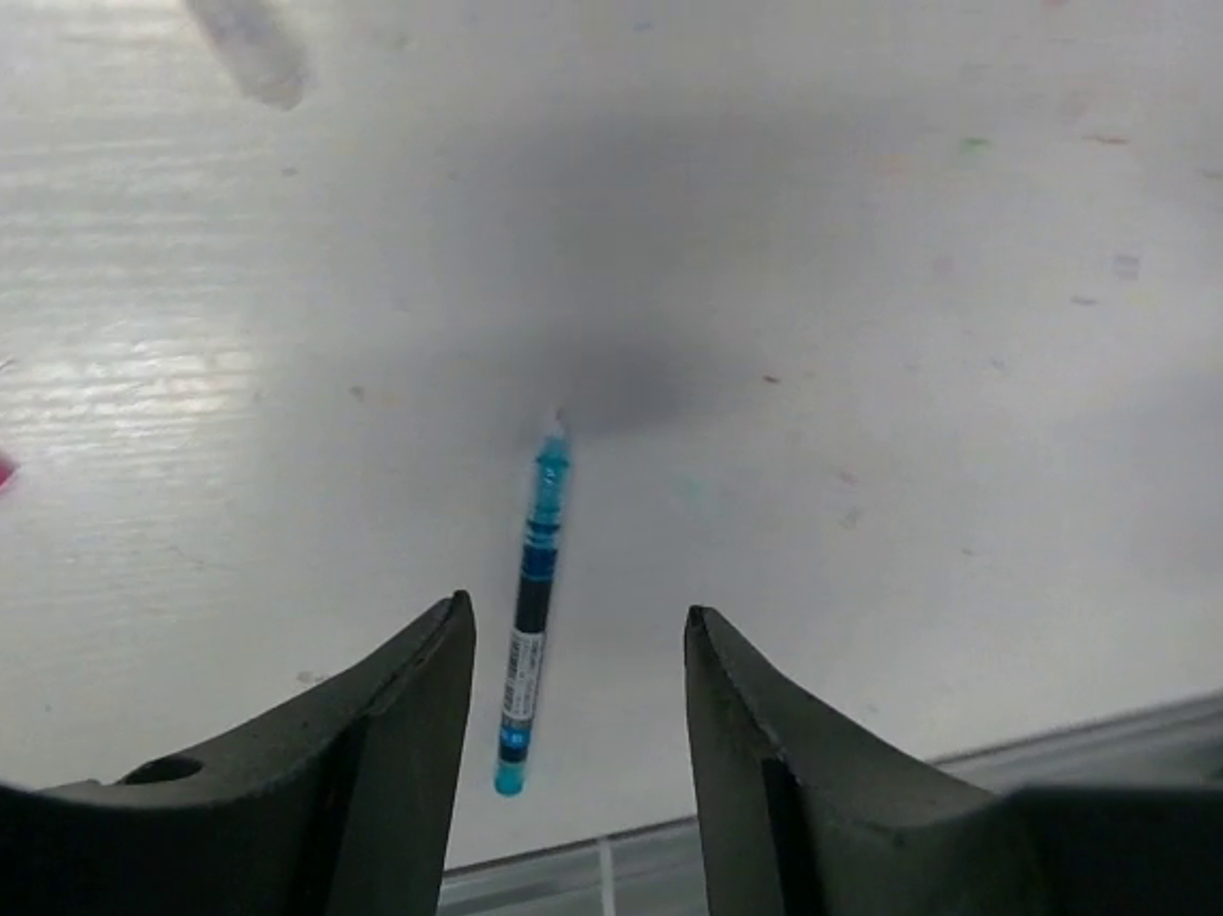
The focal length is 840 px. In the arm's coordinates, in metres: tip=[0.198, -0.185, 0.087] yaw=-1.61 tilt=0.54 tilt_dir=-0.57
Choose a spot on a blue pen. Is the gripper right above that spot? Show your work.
Blue pen: pixel (552, 462)
Spot straight below the gripper: (502, 464)
Gap right in the image ≈ 0.013 m
Gap up in the image ≈ 0.000 m
Image right, in the arm's axes = (cos(yaw), sin(yaw)) = (cos(-1.61), sin(-1.61)) = (-0.039, -0.999)
Image up, in the arm's axes = (-sin(yaw), cos(yaw)) = (0.999, -0.039)
Move = gap right · image right + gap up · image up = 0.013 · (-0.039, -0.999) + 0.000 · (0.999, -0.039) = (-0.001, -0.013) m
New position = tip + move = (0.198, -0.185) + (-0.001, -0.013) = (0.197, -0.198) m
Distance to move = √((-0.001)² + (-0.013)²) = 0.013 m
Lined up (within 0.02 m)? 0.013 < 0.02, so yes
